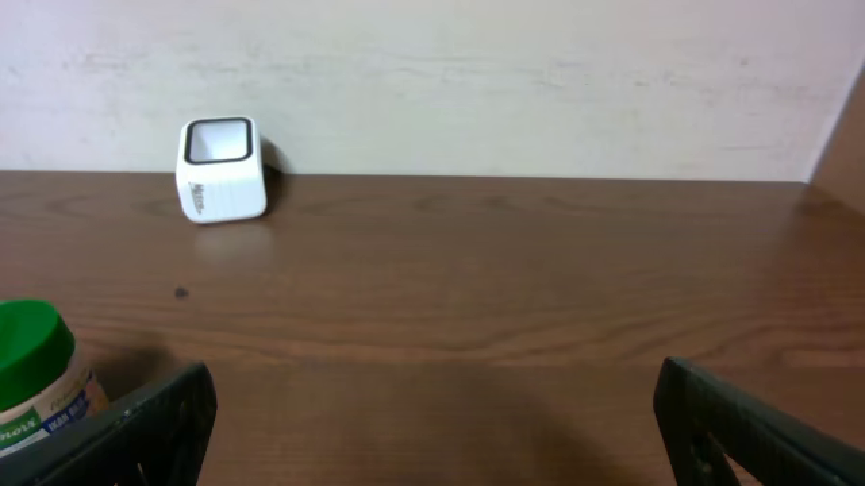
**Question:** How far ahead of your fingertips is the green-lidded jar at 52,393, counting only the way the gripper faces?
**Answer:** About 8.7 centimeters along the axis.

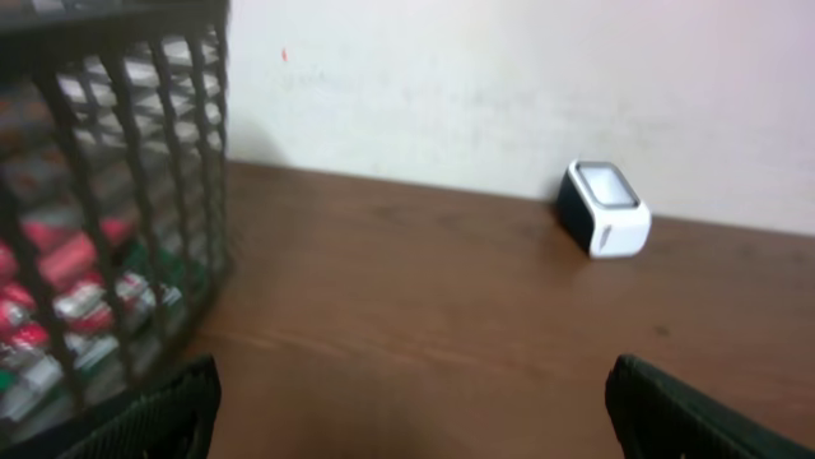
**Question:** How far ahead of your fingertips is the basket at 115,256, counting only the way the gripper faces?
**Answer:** About 12.0 centimeters along the axis.

